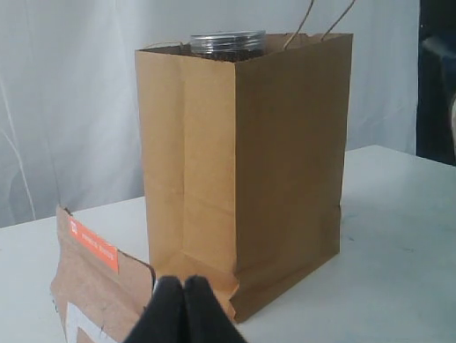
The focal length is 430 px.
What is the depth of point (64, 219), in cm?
30.5
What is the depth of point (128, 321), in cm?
26.5
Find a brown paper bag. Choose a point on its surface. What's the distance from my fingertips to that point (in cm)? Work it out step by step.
Where the fingertips would meet: pixel (183, 307), depth: about 12.0 cm
Brown paper bag: pixel (245, 137), depth: about 35.5 cm
Forward = object depth - fingertip depth = 35.5 - 12.0 = 23.5 cm
Right of the fingertips: about 5.4 cm
Down from the fingertips: about -7.7 cm
Total distance = sqrt(forward^2 + right^2 + down^2) = sqrt(23.5^2 + 5.4^2 + (-7.7)^2) = 25.3 cm
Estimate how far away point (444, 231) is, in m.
0.61
